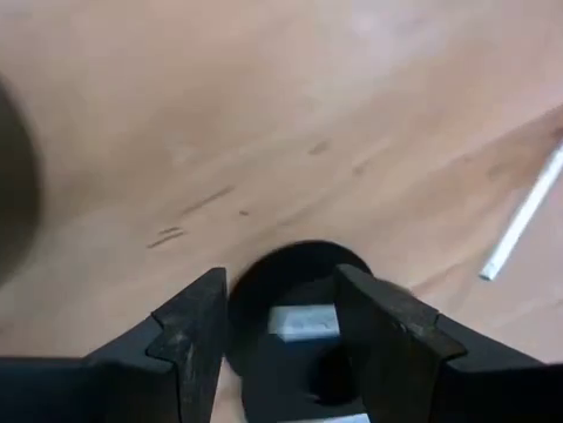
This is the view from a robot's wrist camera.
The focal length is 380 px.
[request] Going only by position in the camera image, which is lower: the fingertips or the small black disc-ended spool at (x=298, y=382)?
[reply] the small black disc-ended spool at (x=298, y=382)
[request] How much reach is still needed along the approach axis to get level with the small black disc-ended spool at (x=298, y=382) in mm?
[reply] 29
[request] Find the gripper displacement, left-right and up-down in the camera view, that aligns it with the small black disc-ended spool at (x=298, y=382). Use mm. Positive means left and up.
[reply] (-14, -65)
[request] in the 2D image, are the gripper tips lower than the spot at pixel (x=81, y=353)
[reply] no
